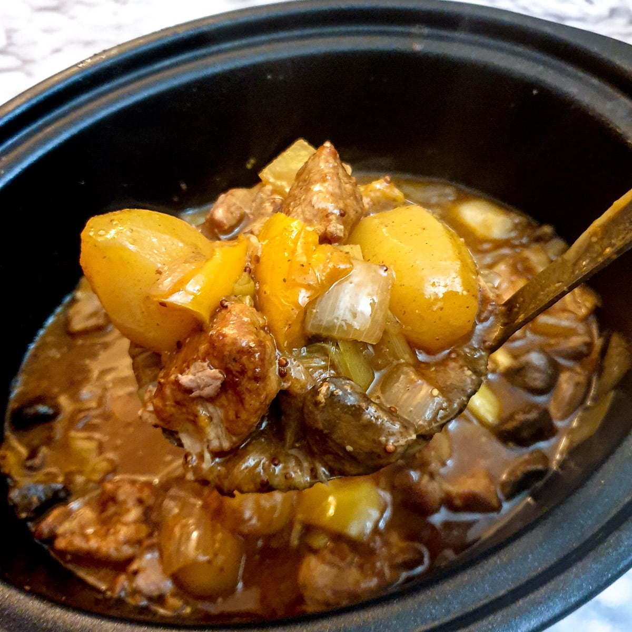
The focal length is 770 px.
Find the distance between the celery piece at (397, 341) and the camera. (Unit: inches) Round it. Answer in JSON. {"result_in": 8}
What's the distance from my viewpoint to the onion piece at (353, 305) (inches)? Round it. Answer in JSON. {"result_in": 8}
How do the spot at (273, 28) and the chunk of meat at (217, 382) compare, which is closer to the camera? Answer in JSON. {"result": "chunk of meat at (217, 382)"}
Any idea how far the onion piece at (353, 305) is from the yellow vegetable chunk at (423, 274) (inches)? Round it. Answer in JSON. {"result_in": 1}
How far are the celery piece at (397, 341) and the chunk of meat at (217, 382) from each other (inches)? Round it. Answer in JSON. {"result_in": 2}
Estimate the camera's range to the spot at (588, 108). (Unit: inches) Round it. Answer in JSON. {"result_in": 9}
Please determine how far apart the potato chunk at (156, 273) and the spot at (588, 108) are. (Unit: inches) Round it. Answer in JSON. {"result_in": 6}
